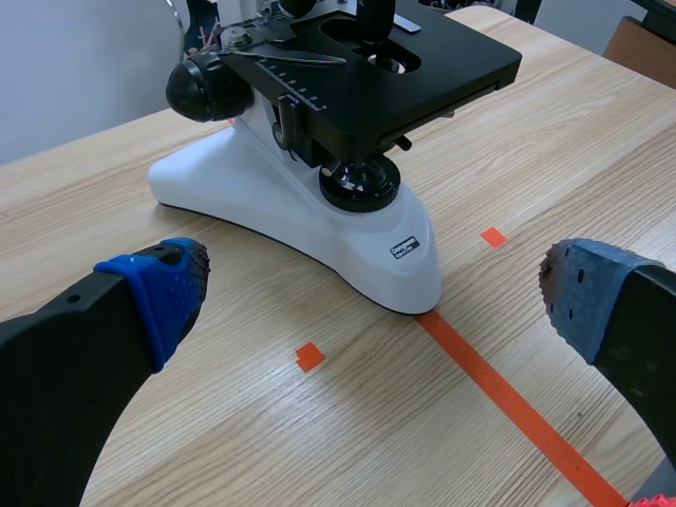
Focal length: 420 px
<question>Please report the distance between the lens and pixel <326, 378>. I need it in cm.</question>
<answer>31.2 cm.</answer>
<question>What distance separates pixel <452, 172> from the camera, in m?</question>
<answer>0.459 m.</answer>
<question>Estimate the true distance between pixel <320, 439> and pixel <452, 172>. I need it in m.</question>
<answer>0.313 m.</answer>
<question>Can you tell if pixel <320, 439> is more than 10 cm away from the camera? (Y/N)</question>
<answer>Y.</answer>
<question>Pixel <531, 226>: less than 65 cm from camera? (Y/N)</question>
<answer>Y.</answer>
